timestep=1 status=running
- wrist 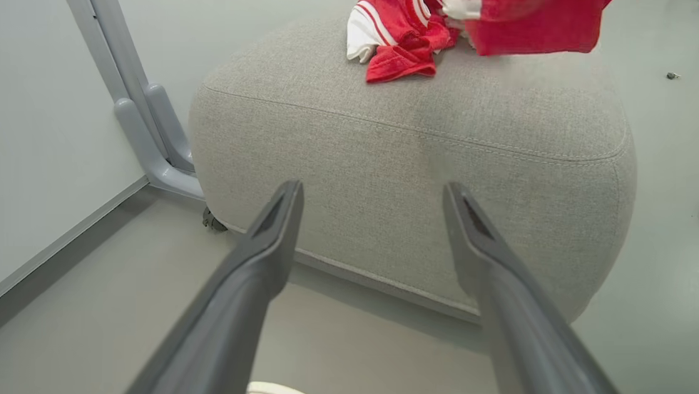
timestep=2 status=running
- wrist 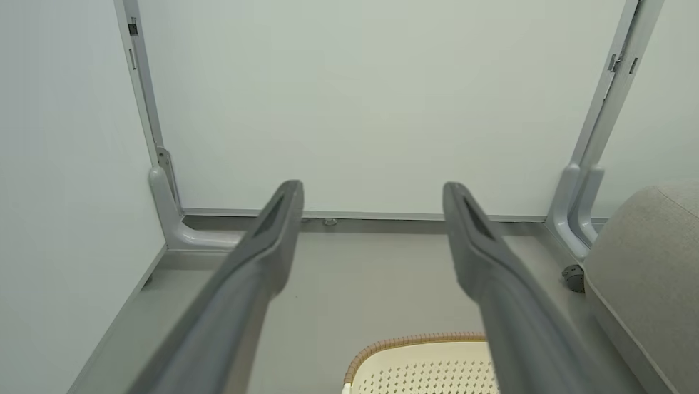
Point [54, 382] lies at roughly 17.7 in from the camera.
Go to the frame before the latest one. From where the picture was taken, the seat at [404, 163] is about 13.8 in away.
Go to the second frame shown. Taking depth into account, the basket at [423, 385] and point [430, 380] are 0.5 in apart.
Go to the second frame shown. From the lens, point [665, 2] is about 24.9 in away.
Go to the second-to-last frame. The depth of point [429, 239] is 14.9 in.
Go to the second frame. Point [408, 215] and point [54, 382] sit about 27.8 in from each other.
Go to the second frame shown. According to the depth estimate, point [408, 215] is 34.8 in from the camera.
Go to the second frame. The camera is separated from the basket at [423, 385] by 20.7 in.
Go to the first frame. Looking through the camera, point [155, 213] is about 29.0 in away.
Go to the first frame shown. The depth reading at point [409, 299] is 19.6 in.
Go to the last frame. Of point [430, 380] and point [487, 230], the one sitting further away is point [430, 380].
